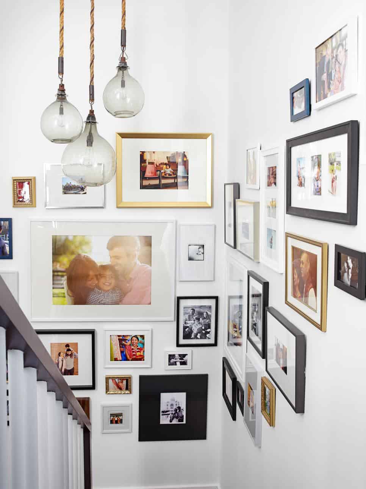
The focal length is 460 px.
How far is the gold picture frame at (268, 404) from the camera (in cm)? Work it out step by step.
Edges: (268, 378), (268, 425)
Real size ~ 16.6 cm
Size in pixels = 425 - 378 = 47 px
Depth = focal length * real size / size in pixels = 460 * 16.6 / 47 = 162.5 cm
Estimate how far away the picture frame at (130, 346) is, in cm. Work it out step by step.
Edges: (103, 348), (151, 348)
Real size ~ 27.2 cm
Size in pixels = 151 - 103 = 48 px
Depth = focal length * real size / size in pixels = 460 * 27.2 / 48 = 260.7 cm
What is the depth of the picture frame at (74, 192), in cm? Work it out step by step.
Edges: (45, 187), (105, 187)
Real size ~ 32.8 cm
Size in pixels = 105 - 45 = 60 px
Depth = focal length * real size / size in pixels = 460 * 32.8 / 60 = 251.5 cm
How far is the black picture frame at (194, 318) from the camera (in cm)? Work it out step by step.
Edges: (197, 296), (197, 347)
Real size ~ 28.8 cm
Size in pixels = 347 - 296 = 51 px
Depth = focal length * real size / size in pixels = 460 * 28.8 / 51 = 259.8 cm
